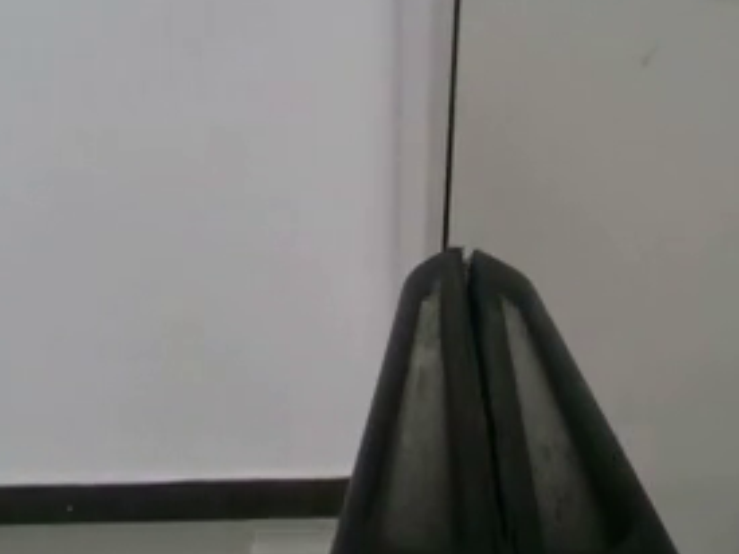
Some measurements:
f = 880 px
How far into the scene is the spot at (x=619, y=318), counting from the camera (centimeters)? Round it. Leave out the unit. 43
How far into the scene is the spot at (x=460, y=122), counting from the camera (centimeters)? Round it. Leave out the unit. 36
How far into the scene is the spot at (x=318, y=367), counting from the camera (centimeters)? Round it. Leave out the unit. 78
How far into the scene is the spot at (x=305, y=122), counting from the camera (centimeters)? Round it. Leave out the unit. 63
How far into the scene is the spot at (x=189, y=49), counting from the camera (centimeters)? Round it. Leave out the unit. 60
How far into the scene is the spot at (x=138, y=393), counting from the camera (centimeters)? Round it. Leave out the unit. 80
